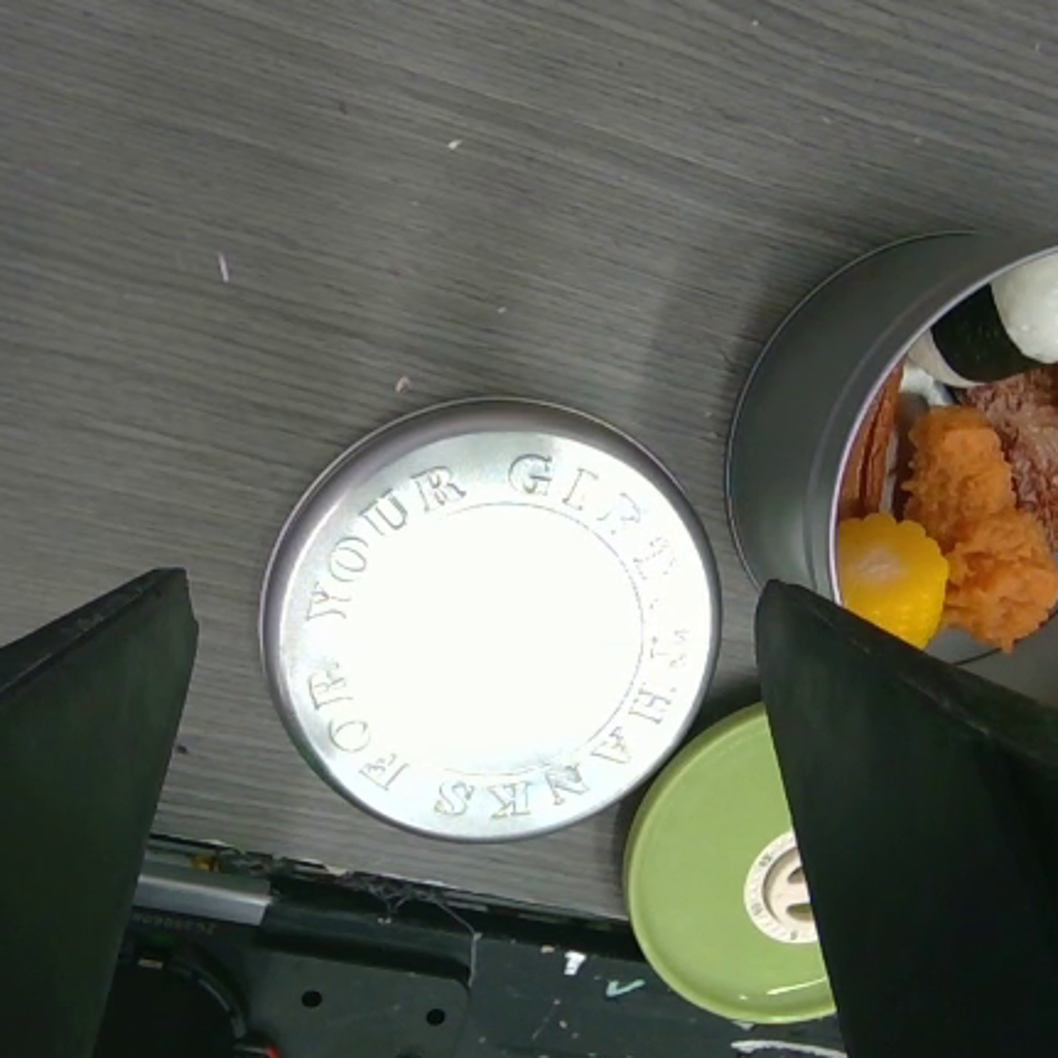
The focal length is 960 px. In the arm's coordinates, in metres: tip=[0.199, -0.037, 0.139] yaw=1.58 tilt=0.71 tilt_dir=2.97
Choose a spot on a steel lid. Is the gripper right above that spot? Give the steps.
Steel lid: pixel (494, 597)
Going straight down, the gripper lands at: (413, 473)
Error right in the picture ≈ 0.023 m
Error up in the picture ≈ -0.035 m
Picture right, in the arm's axes = (cos(yaw), sin(yaw)) = (cos(1.58), sin(1.58)) = (-0.009, 1.000)
Picture up, in the arm's axes = (-sin(yaw), cos(yaw)) = (-1.000, -0.009)
Move = error right * picture right + error up * picture up = 0.023 * (-0.009, 1.000) + (-0.035) * (-1.000, -0.009) = (0.035, 0.023) m
Goal = tip + move = (0.199, -0.037) + (0.035, 0.023) = (0.234, -0.014) m
Length of the move = sqrt(0.035^2 + 0.023^2) = 0.042 m
Lined up (within 0.02 m)? 0.042 >= 0.02, so no
